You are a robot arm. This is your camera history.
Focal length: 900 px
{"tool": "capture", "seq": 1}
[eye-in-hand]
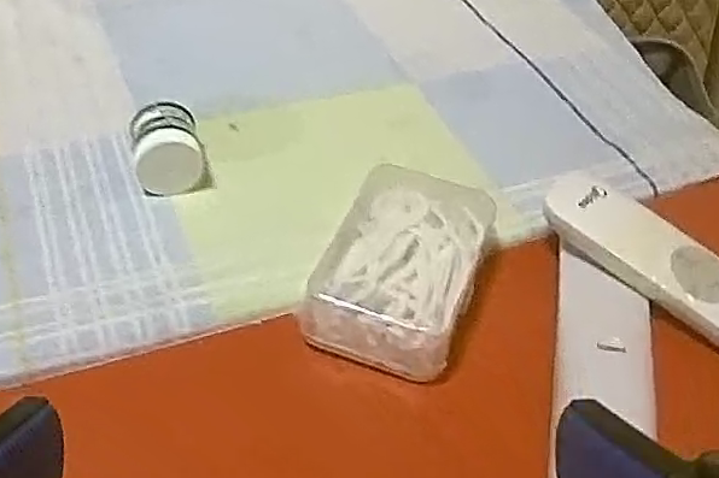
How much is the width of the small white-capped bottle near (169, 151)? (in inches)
1.3 inches.

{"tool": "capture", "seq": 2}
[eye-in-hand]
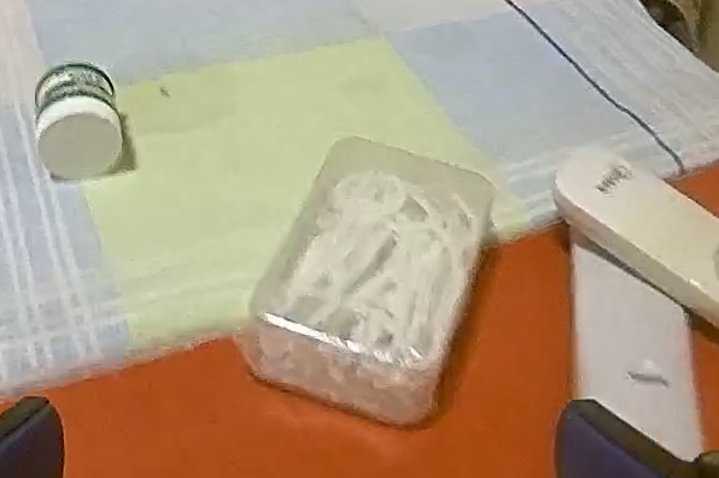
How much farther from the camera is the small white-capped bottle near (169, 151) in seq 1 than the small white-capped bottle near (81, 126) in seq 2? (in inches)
3.4 inches.

